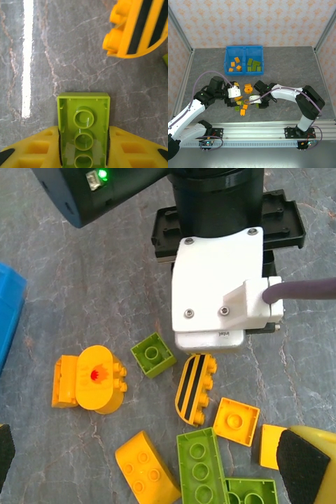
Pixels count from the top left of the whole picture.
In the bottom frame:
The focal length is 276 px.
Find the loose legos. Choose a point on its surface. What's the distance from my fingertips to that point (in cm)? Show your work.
Where the fingertips would meet: at (145, 438), depth ≈ 9.4 cm
Loose legos: at (201, 466), depth ≈ 21.0 cm
Ahead = object depth − fingertip depth = 21.0 − 9.4 = 11.6 cm
Right of the fingertips ≈ 4.4 cm
Down from the fingertips ≈ 6.4 cm
Distance = √(ahead² + right² + down²) = √(11.6² + 4.4² + 6.4²) = 14.0 cm
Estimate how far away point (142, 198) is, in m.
0.382
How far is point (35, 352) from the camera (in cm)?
33.7
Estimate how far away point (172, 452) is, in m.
0.246
